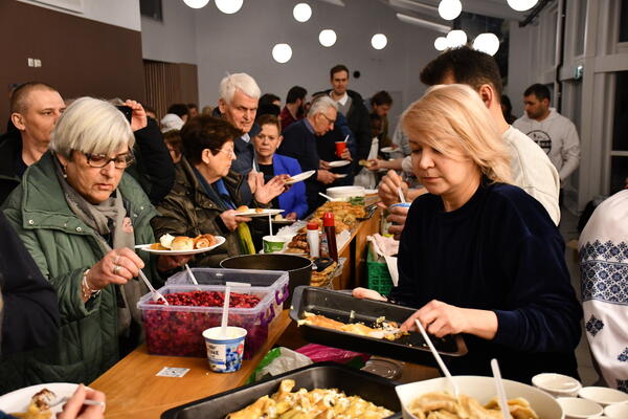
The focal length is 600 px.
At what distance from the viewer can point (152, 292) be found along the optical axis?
2041 mm

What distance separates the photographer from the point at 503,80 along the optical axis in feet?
53.6

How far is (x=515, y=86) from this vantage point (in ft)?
52.4

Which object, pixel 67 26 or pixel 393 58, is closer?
pixel 67 26

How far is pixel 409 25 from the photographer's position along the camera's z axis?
1636cm

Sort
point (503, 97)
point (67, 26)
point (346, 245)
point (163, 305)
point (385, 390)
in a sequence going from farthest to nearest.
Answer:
1. point (503, 97)
2. point (67, 26)
3. point (346, 245)
4. point (163, 305)
5. point (385, 390)

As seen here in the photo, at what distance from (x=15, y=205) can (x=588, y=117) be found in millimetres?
9070

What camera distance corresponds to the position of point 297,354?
2016mm

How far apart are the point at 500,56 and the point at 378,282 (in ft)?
45.6

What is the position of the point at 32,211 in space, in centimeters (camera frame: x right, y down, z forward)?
(-102, 1, 218)

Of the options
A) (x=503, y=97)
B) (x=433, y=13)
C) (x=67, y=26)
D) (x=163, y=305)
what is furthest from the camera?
(x=433, y=13)

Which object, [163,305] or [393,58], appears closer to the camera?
[163,305]

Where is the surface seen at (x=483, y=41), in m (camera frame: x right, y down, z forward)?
(2.91, -2.89, 10.27)

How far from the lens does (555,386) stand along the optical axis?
54.5 inches

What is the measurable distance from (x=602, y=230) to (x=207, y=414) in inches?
52.5

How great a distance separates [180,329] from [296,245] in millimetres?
1490

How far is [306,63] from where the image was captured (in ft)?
52.3

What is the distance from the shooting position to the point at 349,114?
317 inches

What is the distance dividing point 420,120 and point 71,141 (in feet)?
4.35

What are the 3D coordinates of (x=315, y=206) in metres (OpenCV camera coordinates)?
(0.02, -0.03, 6.19)

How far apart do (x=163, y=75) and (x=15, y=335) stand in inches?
465

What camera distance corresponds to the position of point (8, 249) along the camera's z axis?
1.67 meters

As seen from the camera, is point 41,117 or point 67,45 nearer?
point 41,117
